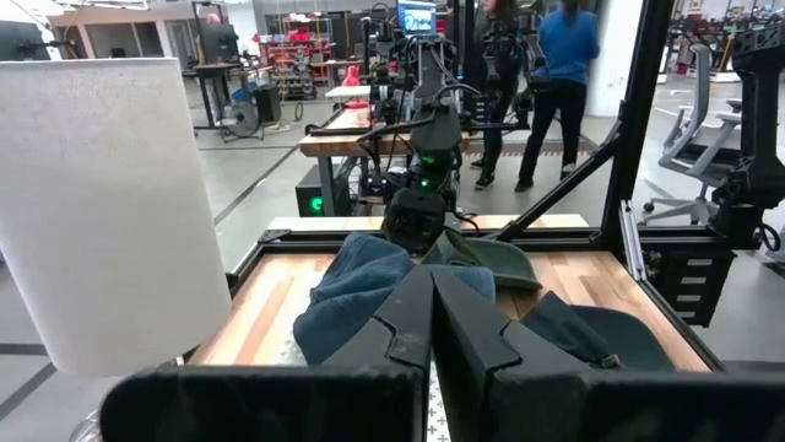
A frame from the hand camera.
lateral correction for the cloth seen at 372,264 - left
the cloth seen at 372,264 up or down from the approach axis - down
